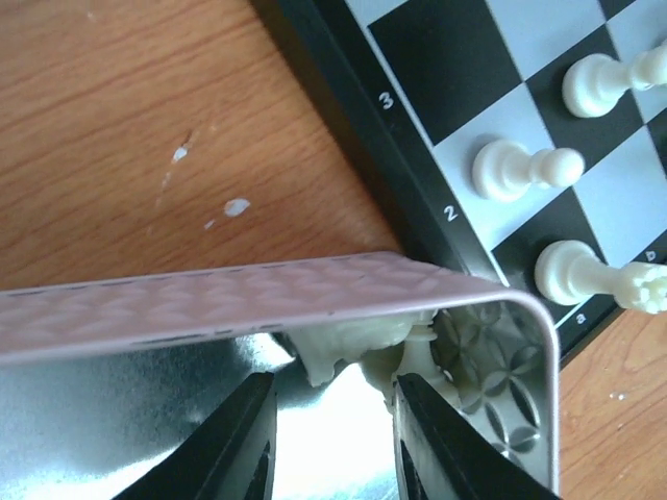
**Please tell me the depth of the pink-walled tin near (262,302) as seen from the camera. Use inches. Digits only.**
2.6

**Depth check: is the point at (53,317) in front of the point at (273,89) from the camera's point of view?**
yep

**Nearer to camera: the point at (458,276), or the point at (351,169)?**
point at (458,276)

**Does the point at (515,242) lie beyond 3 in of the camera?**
yep

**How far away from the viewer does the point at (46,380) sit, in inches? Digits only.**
3.6

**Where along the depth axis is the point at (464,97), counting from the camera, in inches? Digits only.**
3.9

